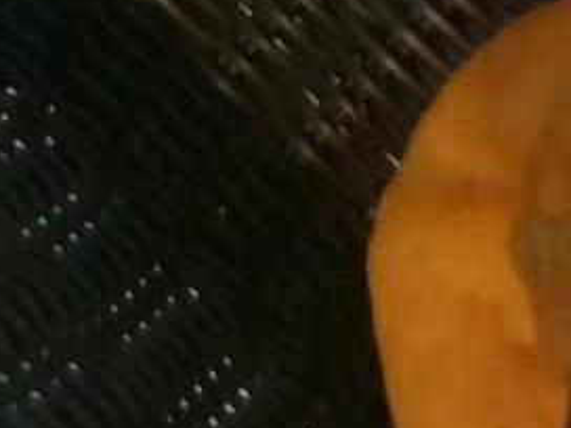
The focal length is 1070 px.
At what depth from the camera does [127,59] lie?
0.750 ft

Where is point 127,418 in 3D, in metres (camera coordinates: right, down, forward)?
(-0.025, 0.032, 0.174)

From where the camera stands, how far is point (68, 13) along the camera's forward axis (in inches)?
9.04

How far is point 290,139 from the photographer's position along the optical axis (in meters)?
0.23

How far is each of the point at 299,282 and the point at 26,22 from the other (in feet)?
0.26

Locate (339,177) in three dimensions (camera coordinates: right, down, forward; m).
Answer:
(0.011, -0.008, 0.225)

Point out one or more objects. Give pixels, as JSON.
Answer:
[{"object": "orange", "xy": [538, 227]}]

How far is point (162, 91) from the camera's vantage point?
0.23 m

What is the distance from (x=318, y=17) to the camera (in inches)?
8.80

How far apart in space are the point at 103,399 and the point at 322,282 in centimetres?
6.2

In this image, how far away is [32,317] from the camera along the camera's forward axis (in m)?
0.17

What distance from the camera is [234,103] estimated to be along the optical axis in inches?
8.97

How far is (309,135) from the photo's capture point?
226 millimetres

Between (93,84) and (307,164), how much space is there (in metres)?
0.05
